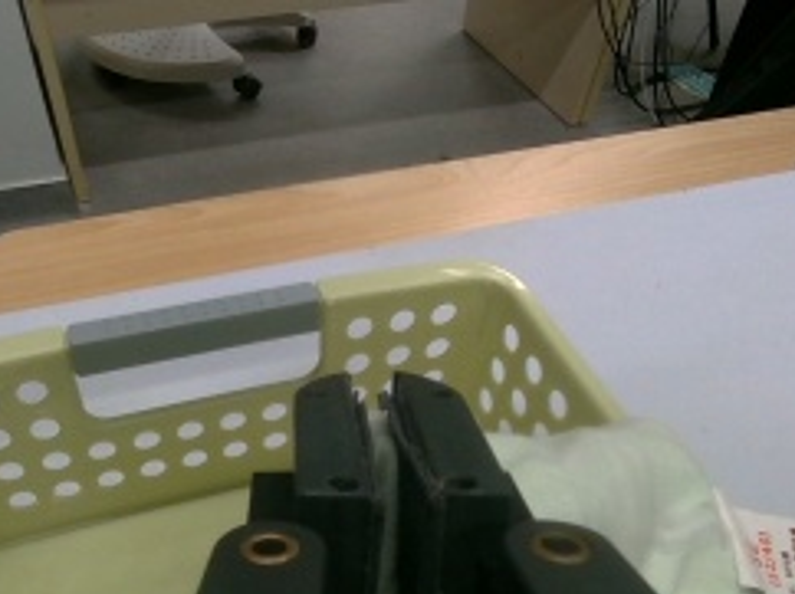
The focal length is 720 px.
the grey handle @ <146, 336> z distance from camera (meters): 0.216
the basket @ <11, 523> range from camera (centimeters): 24.8
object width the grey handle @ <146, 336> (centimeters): 1.6
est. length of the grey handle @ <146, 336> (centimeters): 7.5
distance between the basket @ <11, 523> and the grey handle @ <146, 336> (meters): 0.089
